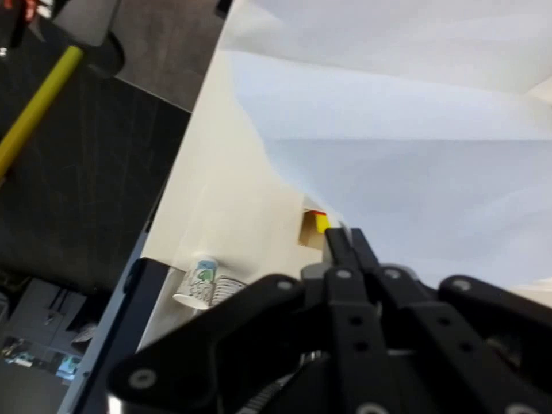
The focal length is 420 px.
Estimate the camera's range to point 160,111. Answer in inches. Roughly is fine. 86
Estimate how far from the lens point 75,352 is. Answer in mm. 6536
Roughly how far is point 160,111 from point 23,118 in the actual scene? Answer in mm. 736
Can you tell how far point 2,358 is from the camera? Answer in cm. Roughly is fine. 642
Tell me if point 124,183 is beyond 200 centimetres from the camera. Yes.
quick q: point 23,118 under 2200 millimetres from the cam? Yes.
